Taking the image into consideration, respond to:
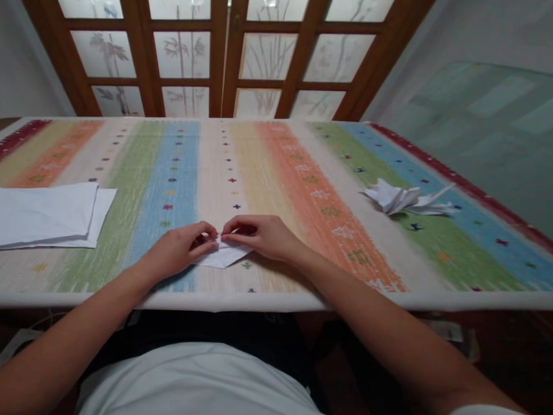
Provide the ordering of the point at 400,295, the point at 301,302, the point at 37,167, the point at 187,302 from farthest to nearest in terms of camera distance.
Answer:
the point at 37,167, the point at 400,295, the point at 301,302, the point at 187,302

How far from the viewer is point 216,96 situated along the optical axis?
2122mm

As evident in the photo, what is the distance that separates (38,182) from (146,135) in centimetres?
38.7

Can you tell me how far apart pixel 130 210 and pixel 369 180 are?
58.2 centimetres

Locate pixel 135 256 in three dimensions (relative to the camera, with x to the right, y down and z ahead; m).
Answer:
(-0.237, 0.112, 0.360)

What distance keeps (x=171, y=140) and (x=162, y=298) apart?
0.630 metres

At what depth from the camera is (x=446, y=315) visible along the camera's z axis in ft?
3.350

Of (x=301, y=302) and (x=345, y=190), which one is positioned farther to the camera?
(x=345, y=190)

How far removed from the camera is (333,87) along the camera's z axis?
89.56 inches

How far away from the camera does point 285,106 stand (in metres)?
2.301

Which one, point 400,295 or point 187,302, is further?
point 400,295

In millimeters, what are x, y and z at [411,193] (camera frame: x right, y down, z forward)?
(240, -32, 551)

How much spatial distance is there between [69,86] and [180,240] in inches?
97.59

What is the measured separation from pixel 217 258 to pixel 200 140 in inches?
21.69

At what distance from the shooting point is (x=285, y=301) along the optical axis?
370mm

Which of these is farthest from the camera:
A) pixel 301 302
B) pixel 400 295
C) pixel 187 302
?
pixel 400 295

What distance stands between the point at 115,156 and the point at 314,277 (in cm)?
62.4

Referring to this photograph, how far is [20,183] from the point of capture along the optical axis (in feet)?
1.384

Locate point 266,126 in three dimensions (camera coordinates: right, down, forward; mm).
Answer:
(-43, -384, 914)

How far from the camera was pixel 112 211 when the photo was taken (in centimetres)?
41.8

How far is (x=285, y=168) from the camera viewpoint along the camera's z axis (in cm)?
68.5

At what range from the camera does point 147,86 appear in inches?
71.47

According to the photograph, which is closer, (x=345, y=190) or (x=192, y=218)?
(x=192, y=218)
